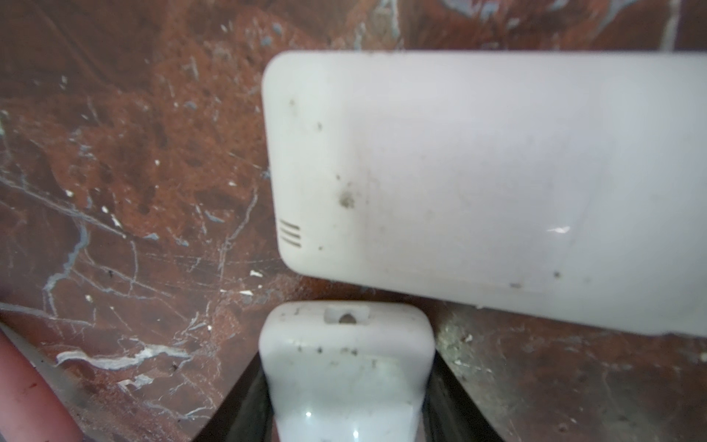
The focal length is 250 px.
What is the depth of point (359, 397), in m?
0.079
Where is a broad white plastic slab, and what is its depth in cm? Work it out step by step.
Position in the image: (347, 375)
Opposite edges: (264, 371), (429, 371)
Span in pixels = 429 - 264 = 165 px
Real span ≈ 5.2 cm
Depth = focal length × real span / span in pixels = 250 × 5.2 / 165 = 7.9 cm
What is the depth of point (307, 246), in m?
0.065
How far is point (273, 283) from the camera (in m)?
0.096
